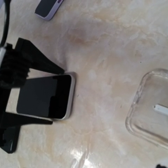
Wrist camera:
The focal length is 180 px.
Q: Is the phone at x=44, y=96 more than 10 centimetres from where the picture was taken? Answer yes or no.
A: yes
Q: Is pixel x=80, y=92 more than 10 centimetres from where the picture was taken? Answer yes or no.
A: yes
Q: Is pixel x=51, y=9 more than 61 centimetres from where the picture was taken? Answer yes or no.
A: no
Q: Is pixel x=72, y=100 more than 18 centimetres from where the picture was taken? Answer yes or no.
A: yes
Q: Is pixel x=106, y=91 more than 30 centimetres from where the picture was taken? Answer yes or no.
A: no
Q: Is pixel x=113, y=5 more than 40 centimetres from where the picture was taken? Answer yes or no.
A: no
